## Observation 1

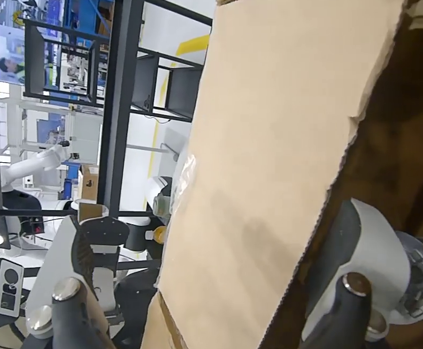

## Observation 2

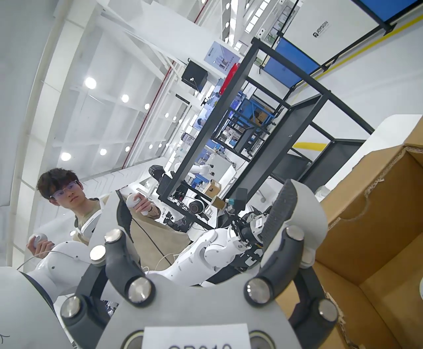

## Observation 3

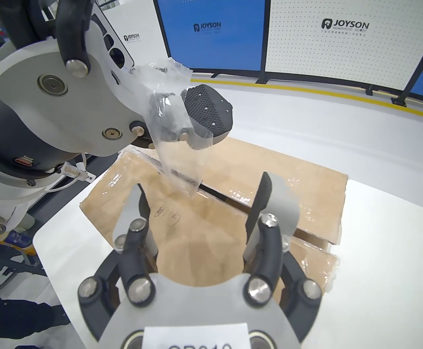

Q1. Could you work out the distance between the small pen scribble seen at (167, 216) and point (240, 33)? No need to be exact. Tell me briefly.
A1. Estimated: 251 cm.

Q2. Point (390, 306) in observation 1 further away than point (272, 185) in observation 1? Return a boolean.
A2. False

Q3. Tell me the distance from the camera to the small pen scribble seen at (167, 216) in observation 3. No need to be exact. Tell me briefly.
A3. Approximately 20 cm.

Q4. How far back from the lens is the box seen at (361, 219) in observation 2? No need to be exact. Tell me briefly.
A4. 25 cm, roughly.

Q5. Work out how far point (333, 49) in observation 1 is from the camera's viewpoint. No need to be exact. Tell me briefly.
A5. About 8 cm from the camera.

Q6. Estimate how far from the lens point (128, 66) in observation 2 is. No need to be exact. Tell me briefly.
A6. It's 427 cm away.

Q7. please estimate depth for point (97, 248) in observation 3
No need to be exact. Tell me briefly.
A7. I'd say 36 cm.

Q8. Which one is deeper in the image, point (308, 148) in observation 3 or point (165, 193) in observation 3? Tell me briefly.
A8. Point (308, 148) in observation 3 is more distant.

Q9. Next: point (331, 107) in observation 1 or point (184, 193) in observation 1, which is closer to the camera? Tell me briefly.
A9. Point (331, 107) in observation 1 is nearer the lens.

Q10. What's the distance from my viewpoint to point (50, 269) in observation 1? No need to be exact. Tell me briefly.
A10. 9 cm or so.

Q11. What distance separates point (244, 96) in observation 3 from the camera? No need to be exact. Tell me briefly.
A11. Approximately 194 cm.

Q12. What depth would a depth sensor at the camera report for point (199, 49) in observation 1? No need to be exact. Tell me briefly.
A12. It's 179 cm away.

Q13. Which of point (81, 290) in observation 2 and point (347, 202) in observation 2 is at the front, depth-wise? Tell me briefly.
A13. That would be point (81, 290) in observation 2.

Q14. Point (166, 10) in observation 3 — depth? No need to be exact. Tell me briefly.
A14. Approximately 196 cm.

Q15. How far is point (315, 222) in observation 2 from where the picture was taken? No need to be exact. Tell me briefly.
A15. 7 cm.

